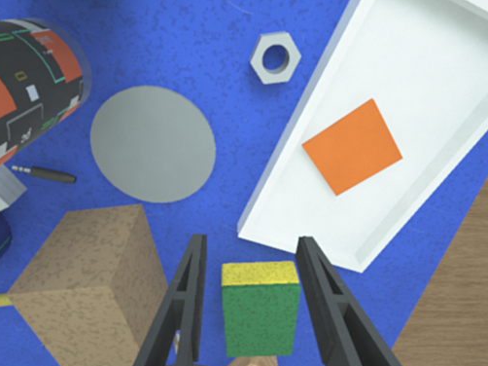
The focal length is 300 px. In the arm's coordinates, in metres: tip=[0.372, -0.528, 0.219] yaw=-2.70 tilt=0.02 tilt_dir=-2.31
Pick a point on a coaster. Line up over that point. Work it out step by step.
Coaster: at (153, 144)
Spot straight below the gripper: (237, 125)
Error right in the picture ≈ -0.060 m
Error up in the picture ≈ -0.014 m
Picture right, in the arm's axes = (cos(yaw), sin(yaw)) = (cos(-2.70), sin(-2.70)) = (-0.904, -0.427)
Picture up, in the arm's axes = (-sin(yaw), cos(yaw)) = (0.427, -0.904)
Move = error right × picture right + error up × picture up = -0.060 × (-0.904, -0.427) + (-0.014) × (0.427, -0.904) = (0.048, 0.038) m
Goal = tip + move = (0.372, -0.528) + (0.048, 0.038) = (0.420, -0.490) m
Distance to move = √(0.048² + 0.038²) = 0.061 m
Lined up to begin with (within 0.02 m)? 0.061 ≥ 0.02, so no
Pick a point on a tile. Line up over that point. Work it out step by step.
Tile: at (353, 148)
Spot straight below the gripper: (237, 125)
Error right in the picture ≈ 0.083 m
Error up in the picture ≈ -0.013 m
Picture right, in the arm's axes = (cos(yaw), sin(yaw)) = (cos(-2.70), sin(-2.70)) = (-0.904, -0.427)
Picture up, in the arm's axes = (-sin(yaw), cos(yaw)) = (0.427, -0.904)
Move = error right × picture right + error up × picture up = 0.083 × (-0.904, -0.427) + (-0.013) × (0.427, -0.904) = (-0.081, -0.024) m
Goal = tip + move = (0.372, -0.528) + (-0.081, -0.024) = (0.291, -0.552) m
Distance to move = √((-0.081)² + (-0.024)²) = 0.084 m
Lined up to begin with (within 0.02 m)? 0.084 ≥ 0.02, so no
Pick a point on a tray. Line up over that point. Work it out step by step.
Tray: at (423, 92)
Spot straight below the gripper: (237, 125)
Error right in the picture ≈ 0.121 m
Error up in the picture ≈ 0.025 m
Picture right, in the arm's axes = (cos(yaw), sin(yaw)) = (cos(-2.70), sin(-2.70)) = (-0.904, -0.427)
Picture up, in the arm's axes = (-sin(yaw), cos(yaw)) = (0.427, -0.904)
Move = error right × picture right + error up × picture up = 0.121 × (-0.904, -0.427) + 0.025 × (0.427, -0.904) = (-0.099, -0.074) m
Goal = tip + move = (0.372, -0.528) + (-0.099, -0.074) = (0.273, -0.602) m
Distance to move = √((-0.099)² + (-0.074)²) = 0.124 m
Lined up to begin with (within 0.02 m)? 0.124 ≥ 0.02, so no
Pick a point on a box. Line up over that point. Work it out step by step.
Box: at (93, 292)
Spot straight below the gripper: (237, 125)
Error right in the picture ≈ -0.085 m
Error up in the picture ≈ -0.072 m
Picture right, in the arm's axes = (cos(yaw), sin(yaw)) = (cos(-2.70), sin(-2.70)) = (-0.904, -0.427)
Picture up, in the arm's axes = (-sin(yaw), cos(yaw)) = (0.427, -0.904)
Move = error right × picture right + error up × picture up = -0.085 × (-0.904, -0.427) + (-0.072) × (0.427, -0.904) = (0.046, 0.101) m
Goal = tip + move = (0.372, -0.528) + (0.046, 0.101) = (0.418, -0.427) m
Distance to move = √(0.046² + 0.101²) = 0.111 m
Lined up to begin with (within 0.02 m)? 0.111 ≥ 0.02, so no
